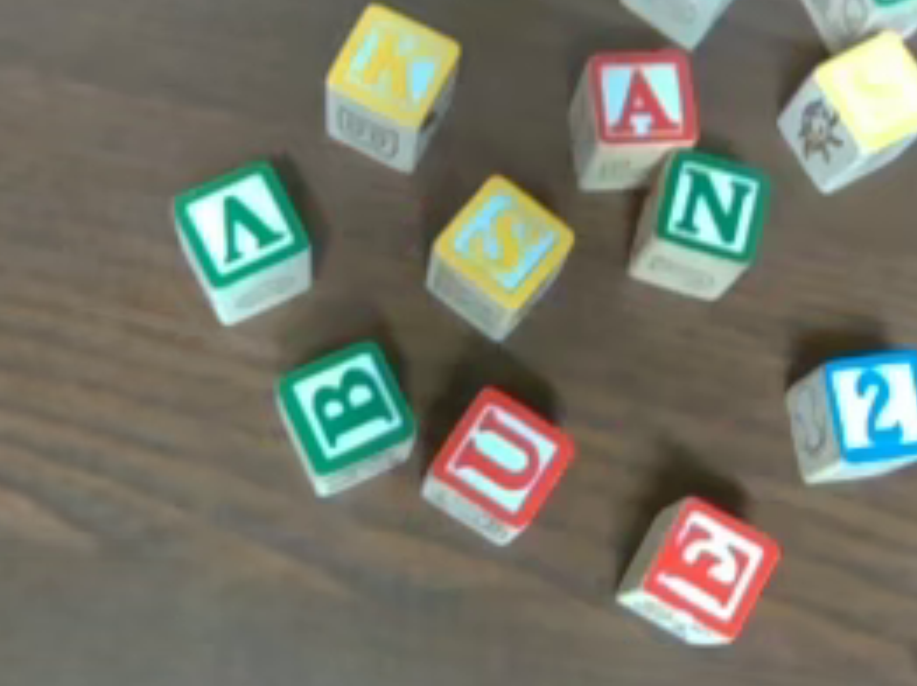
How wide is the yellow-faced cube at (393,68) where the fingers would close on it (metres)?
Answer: The physical width of the yellow-faced cube at (393,68) comes out to 0.035 m.
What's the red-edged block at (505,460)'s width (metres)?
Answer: The red-edged block at (505,460) is approximately 0.029 m in width.
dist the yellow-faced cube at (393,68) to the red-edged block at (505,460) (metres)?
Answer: Between the yellow-faced cube at (393,68) and the red-edged block at (505,460), the distance is 0.118 m.
